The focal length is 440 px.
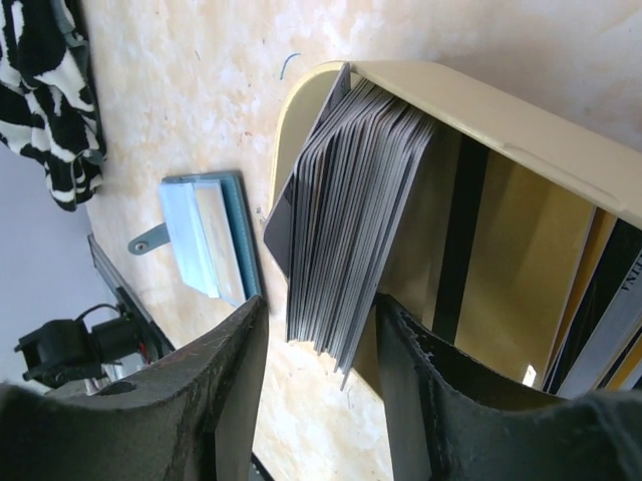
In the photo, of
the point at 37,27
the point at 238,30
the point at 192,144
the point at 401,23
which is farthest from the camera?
the point at 37,27

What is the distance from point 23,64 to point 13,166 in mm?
368

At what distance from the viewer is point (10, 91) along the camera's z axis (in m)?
0.588

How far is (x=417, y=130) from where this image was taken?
4.19 inches

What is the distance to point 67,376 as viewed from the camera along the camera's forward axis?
0.599 m

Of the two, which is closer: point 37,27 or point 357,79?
point 357,79

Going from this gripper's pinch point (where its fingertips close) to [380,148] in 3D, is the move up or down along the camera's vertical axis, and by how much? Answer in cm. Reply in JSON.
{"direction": "up", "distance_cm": 4.4}

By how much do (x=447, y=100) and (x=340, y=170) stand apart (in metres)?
0.031

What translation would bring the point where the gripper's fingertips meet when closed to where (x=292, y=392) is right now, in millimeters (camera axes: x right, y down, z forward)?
(-21, 89, 165)

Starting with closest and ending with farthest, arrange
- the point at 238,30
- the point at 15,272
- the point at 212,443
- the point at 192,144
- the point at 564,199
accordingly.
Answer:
the point at 212,443
the point at 564,199
the point at 238,30
the point at 192,144
the point at 15,272

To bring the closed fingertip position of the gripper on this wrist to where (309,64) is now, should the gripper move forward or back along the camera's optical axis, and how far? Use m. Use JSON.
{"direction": "forward", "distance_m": 0.051}

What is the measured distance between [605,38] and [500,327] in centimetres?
8.4

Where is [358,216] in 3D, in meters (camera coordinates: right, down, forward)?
(0.010, -0.006, 0.113)

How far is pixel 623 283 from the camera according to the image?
97 mm

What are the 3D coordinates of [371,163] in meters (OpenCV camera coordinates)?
(0.013, -0.019, 0.109)

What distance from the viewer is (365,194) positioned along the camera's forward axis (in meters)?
0.111

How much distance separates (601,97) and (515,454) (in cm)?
10.3

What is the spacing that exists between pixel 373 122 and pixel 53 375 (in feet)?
2.120

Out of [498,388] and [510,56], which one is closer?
[498,388]

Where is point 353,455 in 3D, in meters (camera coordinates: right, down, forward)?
(0.020, 0.134, 0.268)

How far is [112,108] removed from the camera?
0.487 metres

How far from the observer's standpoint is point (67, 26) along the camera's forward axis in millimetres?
462

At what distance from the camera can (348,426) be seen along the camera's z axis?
0.867ft

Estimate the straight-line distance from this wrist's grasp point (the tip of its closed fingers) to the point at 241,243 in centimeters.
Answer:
15.7

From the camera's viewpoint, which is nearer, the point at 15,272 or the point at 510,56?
the point at 510,56

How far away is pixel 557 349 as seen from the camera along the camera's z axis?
115 millimetres

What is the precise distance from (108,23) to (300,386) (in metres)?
0.378
